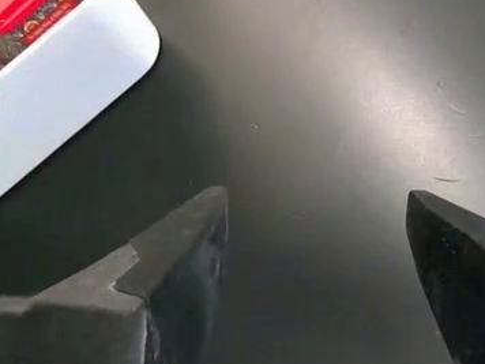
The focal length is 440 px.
- how much to nudge the hand left or right for the bin located at [41, 74]
- left 0.125m
- How far does the camera sit from the bin located at [41, 74]?
- 0.213m
